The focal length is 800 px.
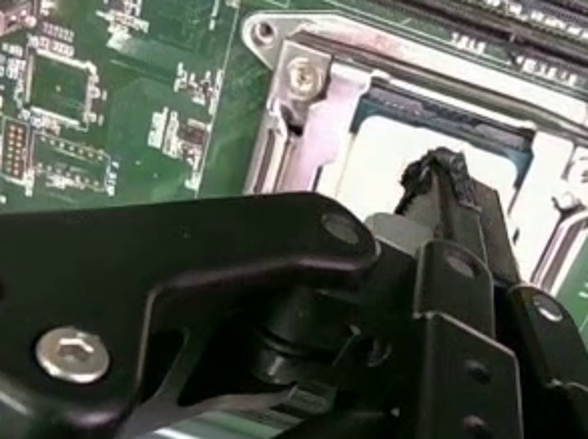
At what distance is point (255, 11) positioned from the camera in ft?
0.62

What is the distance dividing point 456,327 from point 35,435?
0.05 m

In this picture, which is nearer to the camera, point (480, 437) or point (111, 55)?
point (480, 437)

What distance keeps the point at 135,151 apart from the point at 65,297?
133 mm

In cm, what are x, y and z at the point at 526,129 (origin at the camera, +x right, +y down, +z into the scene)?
(5.5, -2.1, 18.3)

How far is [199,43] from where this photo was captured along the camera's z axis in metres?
0.20

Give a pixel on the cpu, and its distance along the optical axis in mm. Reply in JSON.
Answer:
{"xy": [394, 165], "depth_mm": 190}

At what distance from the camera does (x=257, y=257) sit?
0.10 meters

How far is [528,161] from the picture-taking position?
0.604 feet

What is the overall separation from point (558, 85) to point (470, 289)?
0.08 metres

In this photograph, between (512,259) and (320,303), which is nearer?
(320,303)

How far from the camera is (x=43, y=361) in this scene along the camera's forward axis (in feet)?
0.24

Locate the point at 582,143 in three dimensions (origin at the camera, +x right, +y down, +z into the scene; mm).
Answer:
(68, -18, 182)

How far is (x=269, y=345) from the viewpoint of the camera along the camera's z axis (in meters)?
0.11

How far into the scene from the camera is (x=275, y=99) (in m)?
0.19

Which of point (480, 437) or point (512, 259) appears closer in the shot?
point (480, 437)

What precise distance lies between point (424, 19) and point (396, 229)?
64 millimetres

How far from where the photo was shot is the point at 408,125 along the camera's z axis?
186mm
